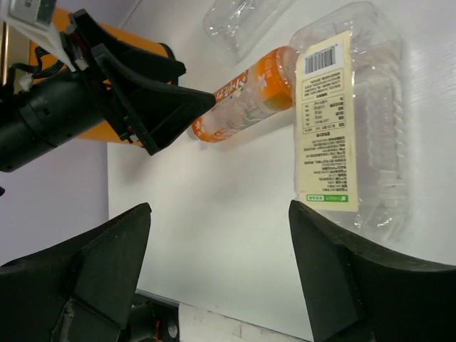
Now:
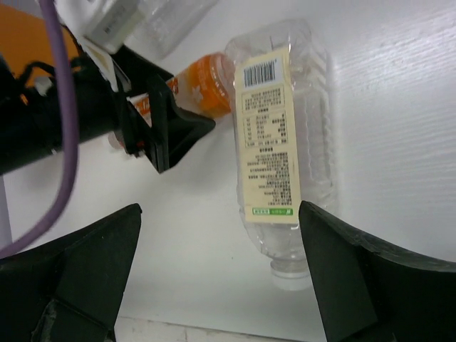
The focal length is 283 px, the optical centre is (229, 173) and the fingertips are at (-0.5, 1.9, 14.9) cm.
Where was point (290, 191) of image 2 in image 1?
[346, 176]
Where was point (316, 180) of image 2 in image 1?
[377, 168]
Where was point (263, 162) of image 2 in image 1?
[320, 147]
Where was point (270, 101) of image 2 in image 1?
[329, 85]
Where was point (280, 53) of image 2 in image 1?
[341, 37]
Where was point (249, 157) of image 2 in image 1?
[305, 143]
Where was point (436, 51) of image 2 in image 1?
out of view
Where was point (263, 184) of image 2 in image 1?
[318, 169]
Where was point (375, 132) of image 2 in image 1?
out of view
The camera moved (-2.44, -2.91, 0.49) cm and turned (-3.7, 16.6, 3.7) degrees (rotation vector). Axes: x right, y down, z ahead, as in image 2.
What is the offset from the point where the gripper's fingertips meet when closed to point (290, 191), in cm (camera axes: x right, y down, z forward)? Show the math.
Same point in image 1: (346, 176)
Lens distortion: small
With the camera's turn undone = (346, 176) rotated by (3.7, -16.6, -3.7) degrees = (258, 154)
Parallax in y = 154 - 191 = -37 px
Pixels from centre = 154 - 173 = -19 px
Depth = (focal length * move down - pixels from centre * move ahead) / parallax = (283 * (-2.91) - (-19) * 0.49) / (-37) = (-823.53 - (-9.31)) / (-37) = -814.22 / (-37) = 22.0 cm
Right of the camera = (x - centre x) * depth / focal length = (290 - 229) * 22.0 / 283 = 4.7 cm
Down from the camera = (y - centre y) * depth / focal length = (191 - 173) * 22.0 / 283 = 1.4 cm
Offset = (right, down, depth) - fingertips = (4.7, 1.4, 22.0) - (-0.5, 1.9, 14.9) = (5.2, -0.5, 7.1) cm
Between the fingers? no
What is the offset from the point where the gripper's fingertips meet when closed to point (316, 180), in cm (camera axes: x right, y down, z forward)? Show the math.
Same point in image 1: (377, 168)
Lens distortion: small
With the camera's turn undone = (377, 168) rotated by (3.7, -16.6, -3.7) degrees = (283, 145)
Parallax in y = 145 - 180 = -35 px
Pixels from centre = 145 - 173 = -28 px
Depth = (focal length * move down - pixels from centre * move ahead) / parallax = (283 * (-2.91) - (-28) * 0.49) / (-35) = (-823.53 - (-13.72)) / (-35) = -809.81 / (-35) = 23.1 cm
Right of the camera = (x - centre x) * depth / focal length = (316 - 229) * 23.1 / 283 = 7.1 cm
Down from the camera = (y - centre y) * depth / focal length = (180 - 173) * 23.1 / 283 = 0.6 cm
Offset = (right, down, depth) - fingertips = (7.1, 0.6, 23.1) - (-0.5, 1.9, 14.9) = (7.6, -1.3, 8.2) cm
Between the fingers? no
